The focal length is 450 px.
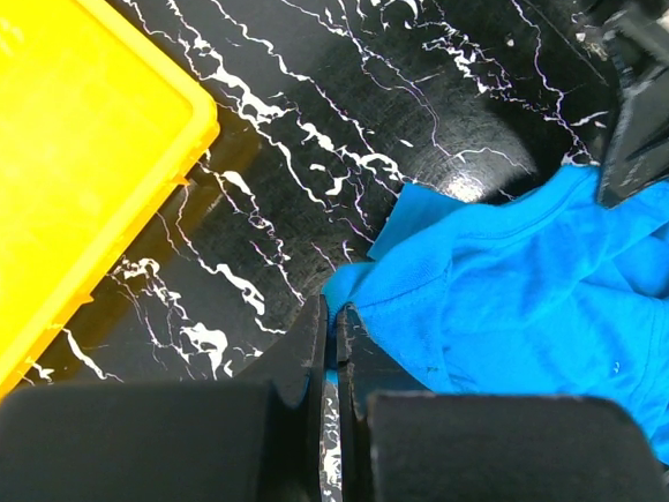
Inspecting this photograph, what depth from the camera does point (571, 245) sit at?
259 millimetres

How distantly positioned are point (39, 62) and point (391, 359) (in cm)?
40.3

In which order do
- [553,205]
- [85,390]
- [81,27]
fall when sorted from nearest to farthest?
1. [85,390]
2. [553,205]
3. [81,27]

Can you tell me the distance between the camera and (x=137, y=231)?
0.357 metres

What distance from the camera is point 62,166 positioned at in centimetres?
36.5

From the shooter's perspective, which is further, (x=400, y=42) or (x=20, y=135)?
(x=20, y=135)

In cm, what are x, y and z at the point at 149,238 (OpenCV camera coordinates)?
(-14.9, -1.0, 36.3)

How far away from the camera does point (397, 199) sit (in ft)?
1.113

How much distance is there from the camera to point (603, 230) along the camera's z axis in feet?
0.874

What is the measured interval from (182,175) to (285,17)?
0.142 m

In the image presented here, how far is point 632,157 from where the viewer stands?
0.247 metres

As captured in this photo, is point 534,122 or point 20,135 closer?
point 534,122

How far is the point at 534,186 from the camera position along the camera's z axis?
32.8cm

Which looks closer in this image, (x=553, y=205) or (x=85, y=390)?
(x=85, y=390)

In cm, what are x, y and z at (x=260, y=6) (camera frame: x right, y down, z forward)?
(-5.6, -18.5, 34.0)

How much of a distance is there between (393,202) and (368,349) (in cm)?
24.7

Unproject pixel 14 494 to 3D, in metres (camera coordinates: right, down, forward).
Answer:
(-0.022, 0.017, 0.030)

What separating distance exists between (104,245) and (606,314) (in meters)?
0.325

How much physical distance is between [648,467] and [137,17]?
0.414 m

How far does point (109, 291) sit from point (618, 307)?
1.218 feet

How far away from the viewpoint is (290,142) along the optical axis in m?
0.345

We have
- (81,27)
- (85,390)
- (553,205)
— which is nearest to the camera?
(85,390)

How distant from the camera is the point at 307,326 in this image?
0.384 ft
